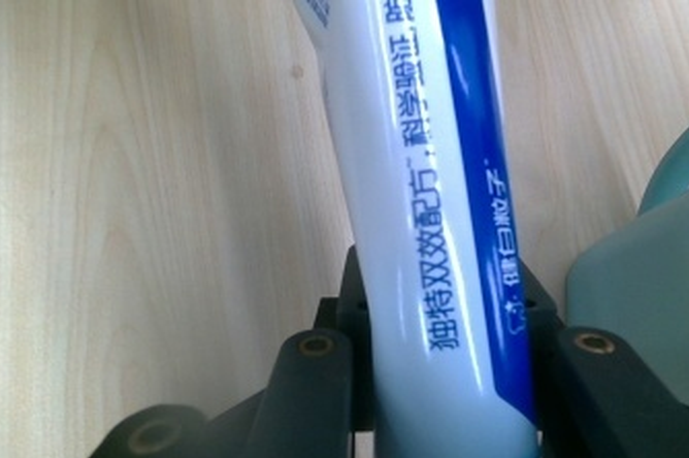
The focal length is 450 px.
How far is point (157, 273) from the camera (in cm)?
17.0
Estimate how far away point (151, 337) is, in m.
0.16
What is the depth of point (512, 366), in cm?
7.0
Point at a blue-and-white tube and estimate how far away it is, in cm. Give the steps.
Position in the image: (407, 58)
Opposite edges: (360, 252), (514, 236)
Size in the image = √((514 − 360)² + (252 − 236)²) = 155 px
True size ≈ 2.4 cm
Depth = focal length × true size / size in the image = 450 × 2.4 / 155 = 7.0 cm
